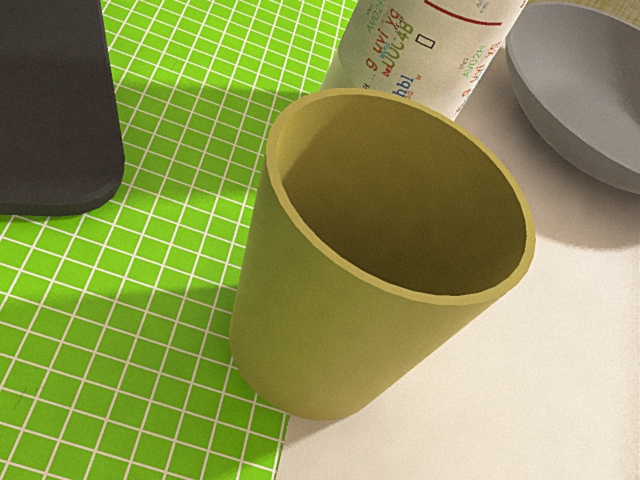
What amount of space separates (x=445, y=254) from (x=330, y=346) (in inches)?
2.47

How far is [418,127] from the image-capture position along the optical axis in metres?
0.270

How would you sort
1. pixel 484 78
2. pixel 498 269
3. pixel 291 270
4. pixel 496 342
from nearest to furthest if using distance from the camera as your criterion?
1. pixel 291 270
2. pixel 498 269
3. pixel 496 342
4. pixel 484 78

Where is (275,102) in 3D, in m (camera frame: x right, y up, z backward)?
(-0.020, 0.063, -0.383)

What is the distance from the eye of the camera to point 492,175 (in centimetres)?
26.2

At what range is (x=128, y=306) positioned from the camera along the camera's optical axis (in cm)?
28.3

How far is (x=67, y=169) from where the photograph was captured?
300mm

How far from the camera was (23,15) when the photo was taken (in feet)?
1.134

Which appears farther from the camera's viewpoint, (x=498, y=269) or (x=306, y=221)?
(x=306, y=221)

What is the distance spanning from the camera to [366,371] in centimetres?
24.6

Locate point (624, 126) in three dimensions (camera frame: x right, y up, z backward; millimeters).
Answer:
(172, 64, -471)

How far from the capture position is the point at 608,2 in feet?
2.597

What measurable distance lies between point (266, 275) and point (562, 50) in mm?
312

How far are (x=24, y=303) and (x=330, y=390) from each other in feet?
0.338

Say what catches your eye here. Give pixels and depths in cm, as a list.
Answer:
- cup [383, 221]: 29.2 cm

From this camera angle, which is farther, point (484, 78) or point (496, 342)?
point (484, 78)

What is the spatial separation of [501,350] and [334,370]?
107 mm

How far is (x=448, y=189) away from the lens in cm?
27.5
